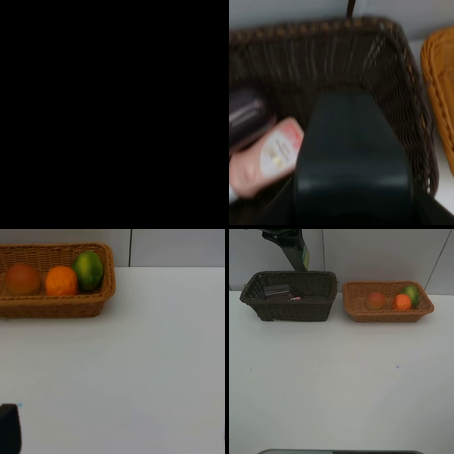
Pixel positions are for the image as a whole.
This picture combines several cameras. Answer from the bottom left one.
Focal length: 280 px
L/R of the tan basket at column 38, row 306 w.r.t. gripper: left
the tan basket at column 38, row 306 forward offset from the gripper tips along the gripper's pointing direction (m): 0.38
